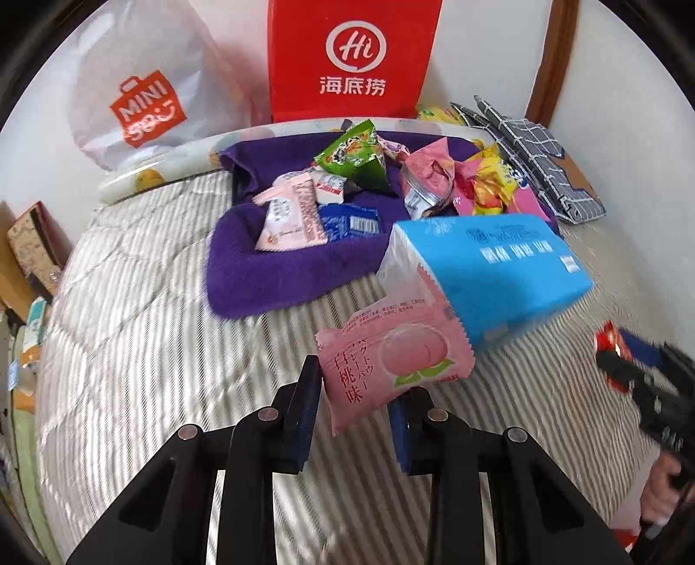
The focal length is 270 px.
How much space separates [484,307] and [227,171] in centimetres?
31.7

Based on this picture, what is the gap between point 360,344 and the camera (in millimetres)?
105

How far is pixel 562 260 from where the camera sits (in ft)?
0.503

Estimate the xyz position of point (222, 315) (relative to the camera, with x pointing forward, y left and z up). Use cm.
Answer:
(16.0, 8.6, -1.3)

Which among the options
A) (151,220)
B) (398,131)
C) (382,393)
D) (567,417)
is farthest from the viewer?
(398,131)

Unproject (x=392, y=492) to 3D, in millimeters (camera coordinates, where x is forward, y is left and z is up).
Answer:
(113, -21, -104)

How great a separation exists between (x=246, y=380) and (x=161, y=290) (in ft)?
0.366

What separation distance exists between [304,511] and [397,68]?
0.480 metres

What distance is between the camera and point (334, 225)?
198 millimetres

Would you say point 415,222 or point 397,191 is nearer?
point 415,222

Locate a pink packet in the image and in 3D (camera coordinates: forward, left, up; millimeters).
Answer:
[391, 361], at (96, -14, -24)

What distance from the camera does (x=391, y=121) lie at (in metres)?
0.312

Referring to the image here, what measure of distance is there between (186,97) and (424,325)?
1.132 feet

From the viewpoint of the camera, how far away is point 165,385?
5.24 inches

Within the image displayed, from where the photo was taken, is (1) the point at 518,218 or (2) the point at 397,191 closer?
(1) the point at 518,218

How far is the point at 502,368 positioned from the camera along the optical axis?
6.39 inches

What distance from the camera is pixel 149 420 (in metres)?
0.117

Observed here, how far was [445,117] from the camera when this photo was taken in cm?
38.6
